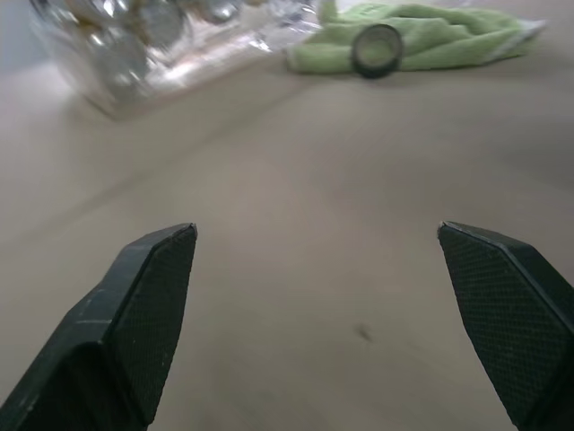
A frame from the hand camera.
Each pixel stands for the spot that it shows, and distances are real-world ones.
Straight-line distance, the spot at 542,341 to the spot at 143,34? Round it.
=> about 37 cm
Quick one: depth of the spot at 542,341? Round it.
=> about 6 cm
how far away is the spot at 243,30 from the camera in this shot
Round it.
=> about 41 cm
